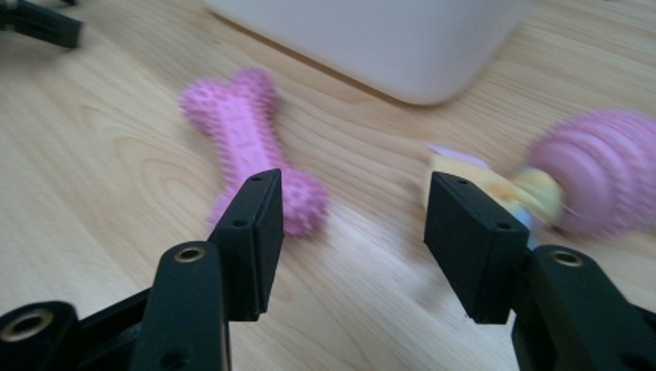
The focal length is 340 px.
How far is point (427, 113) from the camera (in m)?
0.22
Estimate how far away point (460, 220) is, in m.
0.09
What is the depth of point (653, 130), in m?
0.14
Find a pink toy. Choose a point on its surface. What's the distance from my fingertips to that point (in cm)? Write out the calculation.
Where the fingertips would meet: pixel (354, 205), depth ≈ 11.2 cm
Pink toy: pixel (594, 153), depth ≈ 13.5 cm
Forward = object depth - fingertip depth = 13.5 - 11.2 = 2.3 cm
Right of the fingertips ≈ 9.9 cm
Down from the fingertips ≈ -1.9 cm
Straight-line distance = sqrt(forward^2 + right^2 + down^2) = sqrt(2.3^2 + 9.9^2 + (-1.9)^2) = 10.3 cm
